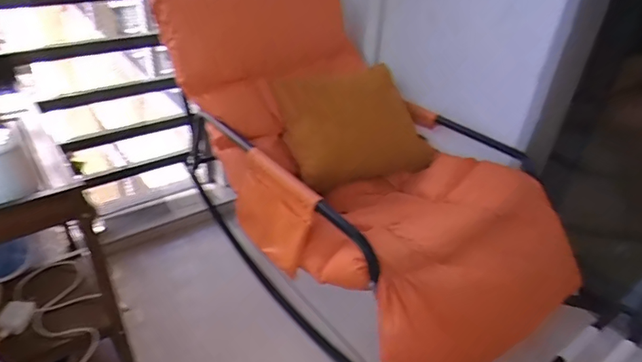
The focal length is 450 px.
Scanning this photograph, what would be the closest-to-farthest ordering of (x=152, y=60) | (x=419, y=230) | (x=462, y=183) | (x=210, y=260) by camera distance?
(x=419, y=230)
(x=462, y=183)
(x=210, y=260)
(x=152, y=60)

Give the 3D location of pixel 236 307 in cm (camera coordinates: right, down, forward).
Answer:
(-30.8, 45.8, 164.3)

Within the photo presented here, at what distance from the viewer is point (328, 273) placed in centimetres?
95.8

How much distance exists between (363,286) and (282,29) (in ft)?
2.931

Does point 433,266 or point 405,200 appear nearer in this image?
point 433,266

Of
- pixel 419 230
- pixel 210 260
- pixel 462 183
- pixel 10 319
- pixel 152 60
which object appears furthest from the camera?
pixel 152 60

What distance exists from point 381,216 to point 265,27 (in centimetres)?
73.3

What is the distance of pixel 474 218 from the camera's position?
40.99 inches

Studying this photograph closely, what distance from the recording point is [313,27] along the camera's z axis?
4.741 ft

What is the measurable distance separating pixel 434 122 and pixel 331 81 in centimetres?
34.9

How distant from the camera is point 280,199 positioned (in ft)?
3.719

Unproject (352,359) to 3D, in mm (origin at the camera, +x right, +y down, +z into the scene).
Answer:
(79, 453, 1148)

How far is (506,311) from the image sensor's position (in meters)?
1.135

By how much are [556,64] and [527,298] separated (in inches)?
39.22

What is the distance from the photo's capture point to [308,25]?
1.447m

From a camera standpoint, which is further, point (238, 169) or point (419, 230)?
point (238, 169)

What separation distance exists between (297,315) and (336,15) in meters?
0.964

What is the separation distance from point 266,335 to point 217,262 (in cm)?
31.3

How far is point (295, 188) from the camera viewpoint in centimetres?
106.9

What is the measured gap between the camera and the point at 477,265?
1.066m

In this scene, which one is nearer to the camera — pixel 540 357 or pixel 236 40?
pixel 540 357

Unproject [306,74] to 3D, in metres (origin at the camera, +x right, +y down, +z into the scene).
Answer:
(-0.043, -0.328, 1.394)

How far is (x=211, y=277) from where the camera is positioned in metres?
1.657
